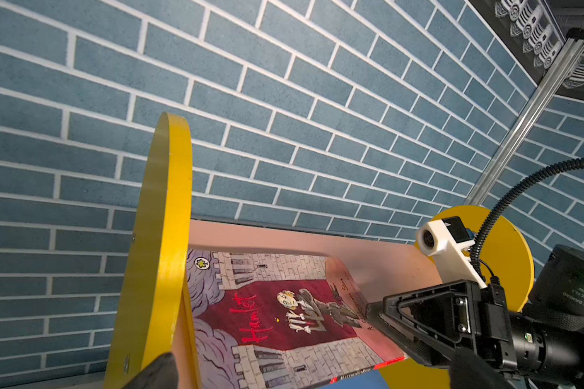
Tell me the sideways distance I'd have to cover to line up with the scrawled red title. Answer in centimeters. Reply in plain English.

Probably 5.9 centimeters to the left.

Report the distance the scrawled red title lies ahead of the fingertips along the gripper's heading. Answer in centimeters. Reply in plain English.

Roughly 11.0 centimeters ahead of the tips.

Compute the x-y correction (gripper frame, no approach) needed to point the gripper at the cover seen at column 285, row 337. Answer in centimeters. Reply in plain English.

Shift 2.3 centimeters to the left and 11.1 centimeters down.

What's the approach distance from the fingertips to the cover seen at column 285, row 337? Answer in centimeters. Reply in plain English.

Approx. 9.2 centimeters.

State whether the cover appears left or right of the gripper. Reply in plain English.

From what I can see, left.

